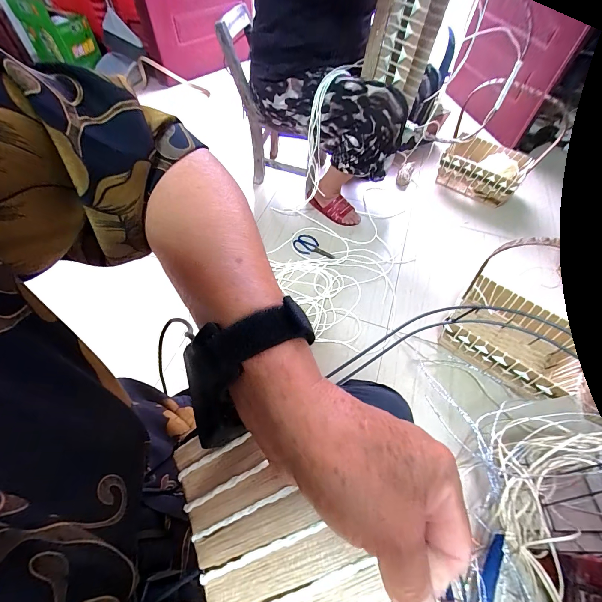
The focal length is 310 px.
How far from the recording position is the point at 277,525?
0.180m

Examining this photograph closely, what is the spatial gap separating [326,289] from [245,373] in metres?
0.943

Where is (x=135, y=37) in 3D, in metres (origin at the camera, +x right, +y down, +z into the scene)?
(-0.970, -1.545, 1.792)

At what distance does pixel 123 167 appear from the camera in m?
0.178

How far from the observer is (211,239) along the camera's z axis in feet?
0.599

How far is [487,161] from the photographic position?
1.456 m

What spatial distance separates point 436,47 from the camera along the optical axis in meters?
1.459

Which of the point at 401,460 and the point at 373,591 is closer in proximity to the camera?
the point at 401,460

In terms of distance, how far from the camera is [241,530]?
18.4 cm

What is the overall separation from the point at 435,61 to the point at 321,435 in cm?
198.9

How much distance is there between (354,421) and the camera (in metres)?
0.140

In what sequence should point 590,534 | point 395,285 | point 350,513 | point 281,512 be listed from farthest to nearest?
point 395,285, point 590,534, point 281,512, point 350,513

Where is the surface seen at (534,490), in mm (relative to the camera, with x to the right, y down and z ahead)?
(476, 385, 623)

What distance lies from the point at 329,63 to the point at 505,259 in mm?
940

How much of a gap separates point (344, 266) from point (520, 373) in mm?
635

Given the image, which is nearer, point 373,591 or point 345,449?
point 345,449

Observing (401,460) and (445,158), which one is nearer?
(401,460)

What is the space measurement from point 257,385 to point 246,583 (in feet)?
0.395

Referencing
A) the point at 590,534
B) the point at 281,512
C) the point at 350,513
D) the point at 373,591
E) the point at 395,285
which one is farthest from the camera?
the point at 395,285

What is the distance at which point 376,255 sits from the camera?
1.194 m

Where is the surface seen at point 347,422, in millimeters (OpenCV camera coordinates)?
(21, 55, 138)

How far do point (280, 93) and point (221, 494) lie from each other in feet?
3.776

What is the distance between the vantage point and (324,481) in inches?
5.00
